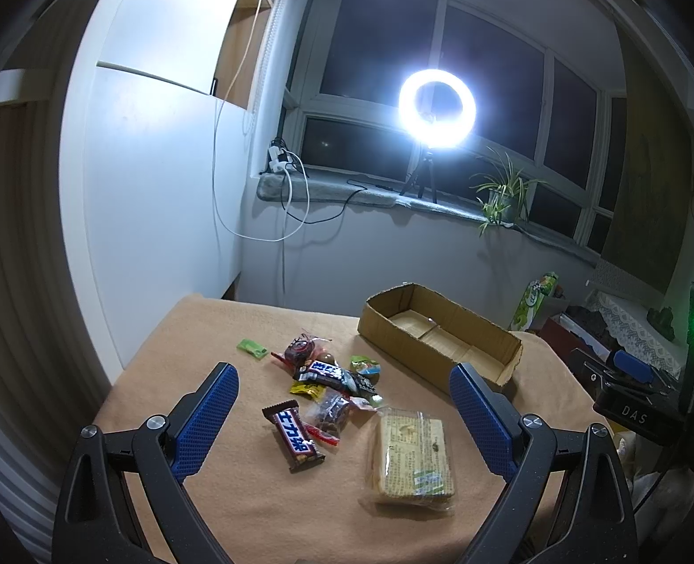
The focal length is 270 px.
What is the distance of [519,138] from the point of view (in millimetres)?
1359

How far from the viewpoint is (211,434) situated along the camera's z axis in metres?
0.08

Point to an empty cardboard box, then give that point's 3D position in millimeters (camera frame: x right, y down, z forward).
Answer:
(440, 332), at (180, 98, 499)

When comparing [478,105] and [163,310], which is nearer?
[163,310]

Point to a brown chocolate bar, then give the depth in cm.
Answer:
[294,436], 23.9 cm

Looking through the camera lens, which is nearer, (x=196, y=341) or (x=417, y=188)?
(x=196, y=341)

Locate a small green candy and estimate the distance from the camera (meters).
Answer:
(252, 348), 0.373 meters

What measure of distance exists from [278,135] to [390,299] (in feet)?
3.93

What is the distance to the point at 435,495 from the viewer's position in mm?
185

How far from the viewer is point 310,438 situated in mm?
243

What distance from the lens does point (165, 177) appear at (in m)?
0.33

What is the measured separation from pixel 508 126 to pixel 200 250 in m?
1.85

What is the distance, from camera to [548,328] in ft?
2.61

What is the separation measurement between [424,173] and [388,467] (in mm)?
862

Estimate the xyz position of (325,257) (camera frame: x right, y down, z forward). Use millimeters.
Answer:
(-70, -80, 871)

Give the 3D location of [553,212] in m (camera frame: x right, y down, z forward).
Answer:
(1.567, -0.533, 1.575)

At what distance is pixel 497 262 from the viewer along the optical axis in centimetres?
90.3

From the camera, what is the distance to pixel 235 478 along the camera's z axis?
0.644 feet

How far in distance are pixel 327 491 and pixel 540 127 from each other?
217.5 cm

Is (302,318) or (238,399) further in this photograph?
(302,318)

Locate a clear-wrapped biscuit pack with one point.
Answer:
(413, 457)
